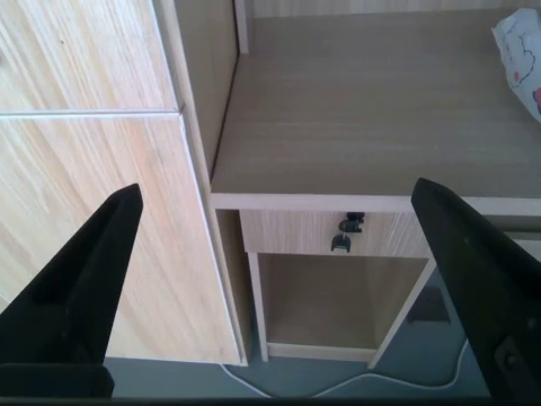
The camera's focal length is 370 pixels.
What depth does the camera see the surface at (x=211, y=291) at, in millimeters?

approximately 593mm

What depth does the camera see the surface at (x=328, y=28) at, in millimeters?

approximately 651mm

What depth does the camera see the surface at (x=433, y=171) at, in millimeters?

approximately 433mm

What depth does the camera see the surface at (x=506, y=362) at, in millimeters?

approximately 87mm

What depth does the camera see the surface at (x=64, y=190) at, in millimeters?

approximately 421mm

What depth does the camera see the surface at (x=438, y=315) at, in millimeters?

approximately 1015mm

